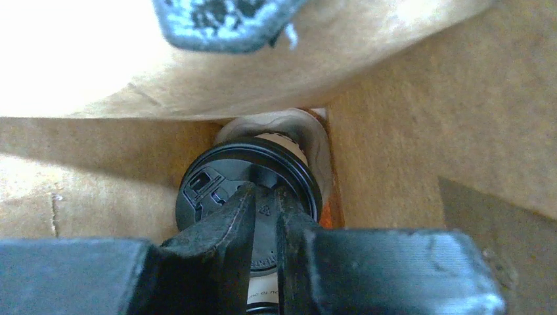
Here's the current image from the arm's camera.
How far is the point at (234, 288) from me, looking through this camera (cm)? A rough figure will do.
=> 9 cm.
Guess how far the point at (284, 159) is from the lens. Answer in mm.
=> 151 mm.
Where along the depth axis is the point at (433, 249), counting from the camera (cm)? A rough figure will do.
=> 3 cm.
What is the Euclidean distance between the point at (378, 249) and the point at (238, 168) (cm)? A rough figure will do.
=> 12 cm.
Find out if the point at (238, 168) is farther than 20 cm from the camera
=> No.
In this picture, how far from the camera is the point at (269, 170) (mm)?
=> 149 mm.
